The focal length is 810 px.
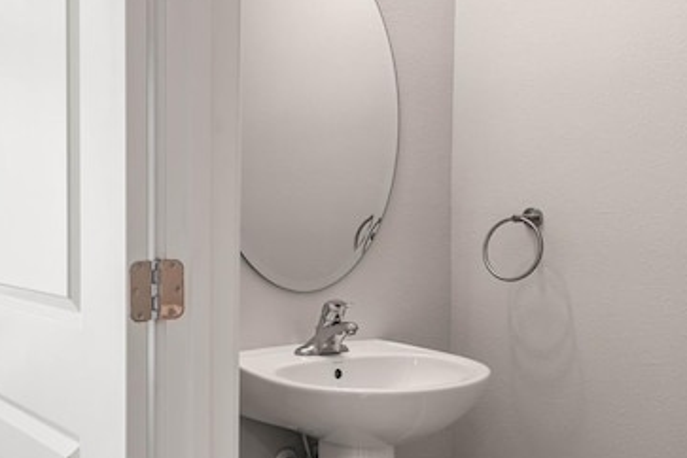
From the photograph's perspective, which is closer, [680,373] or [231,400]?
[231,400]

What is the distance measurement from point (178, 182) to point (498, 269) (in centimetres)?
122

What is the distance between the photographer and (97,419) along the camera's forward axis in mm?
1146

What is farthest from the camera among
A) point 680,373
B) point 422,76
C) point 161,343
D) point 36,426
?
point 422,76

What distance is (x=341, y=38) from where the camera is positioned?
2.04m

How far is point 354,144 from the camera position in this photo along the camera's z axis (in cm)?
207

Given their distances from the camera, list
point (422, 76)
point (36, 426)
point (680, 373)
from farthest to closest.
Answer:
point (422, 76)
point (680, 373)
point (36, 426)

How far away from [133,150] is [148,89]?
9 centimetres

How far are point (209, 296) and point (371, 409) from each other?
21.5 inches

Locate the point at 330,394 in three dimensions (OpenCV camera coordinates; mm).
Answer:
(-27, 317, 1564)

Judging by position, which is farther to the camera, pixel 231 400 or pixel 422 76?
pixel 422 76

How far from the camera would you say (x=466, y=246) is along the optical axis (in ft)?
7.33

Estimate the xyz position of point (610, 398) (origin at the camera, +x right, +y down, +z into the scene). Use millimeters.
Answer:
(599, 382, 1896)

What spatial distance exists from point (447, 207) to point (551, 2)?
1.97ft

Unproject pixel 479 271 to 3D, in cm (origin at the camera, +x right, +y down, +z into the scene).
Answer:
(36, 11, 220)

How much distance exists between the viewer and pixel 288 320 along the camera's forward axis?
6.48 feet

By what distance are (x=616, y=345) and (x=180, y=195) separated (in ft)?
3.85

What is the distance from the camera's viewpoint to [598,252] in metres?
1.91

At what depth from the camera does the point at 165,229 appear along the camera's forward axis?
1.10m

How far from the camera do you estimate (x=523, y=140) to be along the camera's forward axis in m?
2.08

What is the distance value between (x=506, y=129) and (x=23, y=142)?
4.06 feet

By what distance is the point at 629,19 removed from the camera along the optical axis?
1.83 m

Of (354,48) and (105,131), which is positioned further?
(354,48)
